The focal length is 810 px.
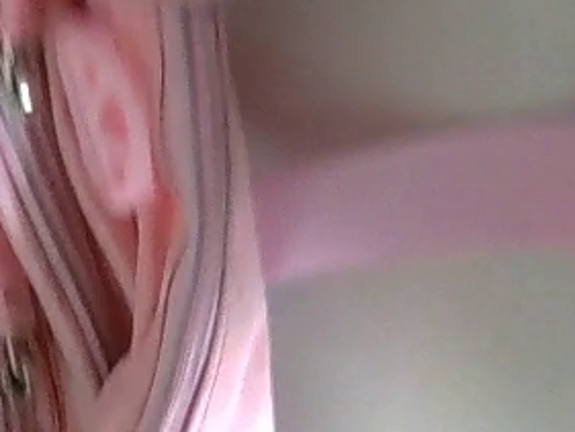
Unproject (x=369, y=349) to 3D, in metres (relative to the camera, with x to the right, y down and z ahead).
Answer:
(0.019, 0.032, 0.197)

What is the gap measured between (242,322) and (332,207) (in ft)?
0.134

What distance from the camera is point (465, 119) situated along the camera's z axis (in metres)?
0.159

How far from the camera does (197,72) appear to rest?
14.1 cm

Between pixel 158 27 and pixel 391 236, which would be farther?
pixel 391 236

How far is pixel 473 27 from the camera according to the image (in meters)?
0.151

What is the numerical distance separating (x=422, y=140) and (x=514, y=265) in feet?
0.101

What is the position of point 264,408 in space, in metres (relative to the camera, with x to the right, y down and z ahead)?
(-0.005, 0.042, 0.175)

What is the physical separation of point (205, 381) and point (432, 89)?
0.072 m

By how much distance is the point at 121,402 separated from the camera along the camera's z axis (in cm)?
16.0

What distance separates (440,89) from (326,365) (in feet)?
0.268

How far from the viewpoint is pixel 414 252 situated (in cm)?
17.8

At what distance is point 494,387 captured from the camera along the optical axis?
179mm

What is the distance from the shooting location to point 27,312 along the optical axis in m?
0.185

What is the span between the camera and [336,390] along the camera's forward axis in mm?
208

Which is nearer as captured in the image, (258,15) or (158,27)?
(158,27)

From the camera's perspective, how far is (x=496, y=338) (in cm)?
17.4

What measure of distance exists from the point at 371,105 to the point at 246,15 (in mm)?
36

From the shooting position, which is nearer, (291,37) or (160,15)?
(160,15)

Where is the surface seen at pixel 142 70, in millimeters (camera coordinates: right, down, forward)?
(-26, -26, 143)

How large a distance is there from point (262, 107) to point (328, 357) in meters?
0.066
